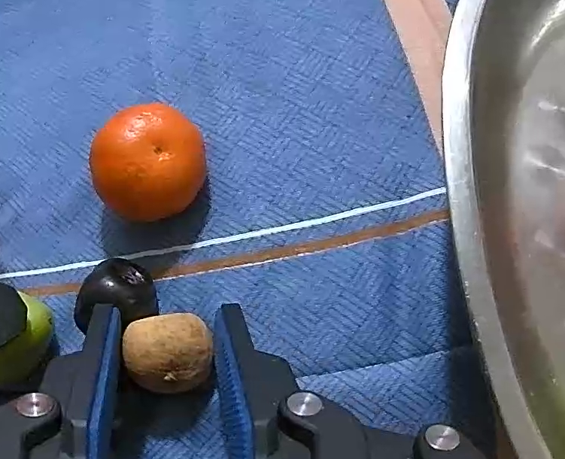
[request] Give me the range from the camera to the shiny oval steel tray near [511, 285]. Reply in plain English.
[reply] I'd estimate 0.121 meters.
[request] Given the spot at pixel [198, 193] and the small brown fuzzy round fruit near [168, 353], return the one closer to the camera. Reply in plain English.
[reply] The small brown fuzzy round fruit near [168, 353] is closer to the camera.
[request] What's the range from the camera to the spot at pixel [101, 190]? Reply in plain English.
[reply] 0.134 meters or so.
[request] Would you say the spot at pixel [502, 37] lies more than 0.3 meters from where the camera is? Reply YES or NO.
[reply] NO
